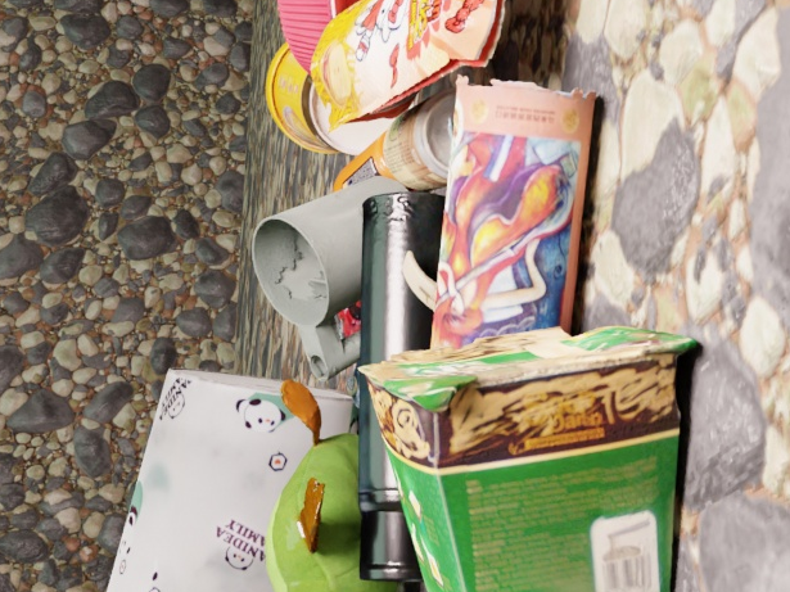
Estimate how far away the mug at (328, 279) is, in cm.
85.9
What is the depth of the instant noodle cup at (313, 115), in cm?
103.5
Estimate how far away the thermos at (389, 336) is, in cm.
77.9
